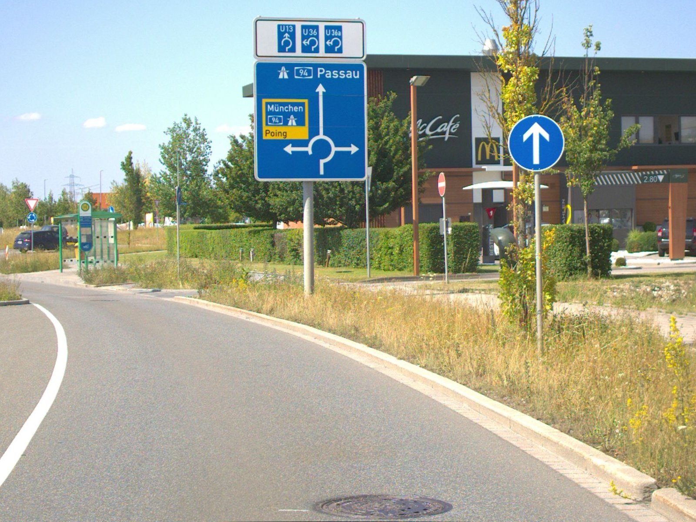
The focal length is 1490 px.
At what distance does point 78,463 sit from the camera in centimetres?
1007

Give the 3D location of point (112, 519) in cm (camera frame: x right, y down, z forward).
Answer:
(-128, 139, 809)

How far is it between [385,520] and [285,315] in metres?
19.0

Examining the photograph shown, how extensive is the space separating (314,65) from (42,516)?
24855mm

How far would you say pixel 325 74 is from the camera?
3247 cm

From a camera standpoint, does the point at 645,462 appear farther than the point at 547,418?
No

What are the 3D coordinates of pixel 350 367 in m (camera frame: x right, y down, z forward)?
(0.03, 1.23, 17.32)

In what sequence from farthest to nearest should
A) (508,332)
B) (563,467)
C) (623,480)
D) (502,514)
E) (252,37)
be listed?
(252,37) > (508,332) > (563,467) > (623,480) > (502,514)

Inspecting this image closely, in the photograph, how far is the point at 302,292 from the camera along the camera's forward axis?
1174 inches

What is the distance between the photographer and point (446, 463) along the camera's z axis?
396 inches

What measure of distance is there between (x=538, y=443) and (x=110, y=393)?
17.2 feet

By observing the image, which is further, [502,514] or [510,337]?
[510,337]

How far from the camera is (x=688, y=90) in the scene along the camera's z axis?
75750 mm

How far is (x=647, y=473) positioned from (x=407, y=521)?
6.09 feet

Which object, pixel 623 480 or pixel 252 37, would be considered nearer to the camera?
pixel 623 480

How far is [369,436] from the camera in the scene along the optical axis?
11.4m

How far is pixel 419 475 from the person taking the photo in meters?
9.55

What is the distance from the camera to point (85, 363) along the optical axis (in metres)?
18.0

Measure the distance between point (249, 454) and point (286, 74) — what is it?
2256 cm

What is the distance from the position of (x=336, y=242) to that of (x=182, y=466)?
45655mm

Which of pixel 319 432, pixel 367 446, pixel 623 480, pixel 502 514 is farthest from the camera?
pixel 319 432

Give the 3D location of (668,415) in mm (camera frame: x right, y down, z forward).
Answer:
(2268, 1083, 10563)

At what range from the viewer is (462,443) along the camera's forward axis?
35.9 feet
